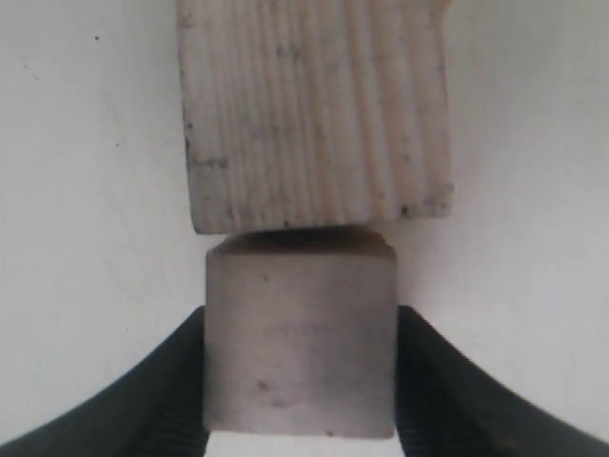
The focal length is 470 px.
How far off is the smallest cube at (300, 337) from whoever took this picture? around 9.1 cm
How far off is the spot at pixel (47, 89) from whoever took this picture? around 14.2 cm
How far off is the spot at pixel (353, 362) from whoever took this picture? around 9.0 cm
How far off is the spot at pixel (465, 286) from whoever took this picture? around 12.9 cm
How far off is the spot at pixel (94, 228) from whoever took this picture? around 13.9 cm
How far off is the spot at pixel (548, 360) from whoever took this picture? around 12.7 cm
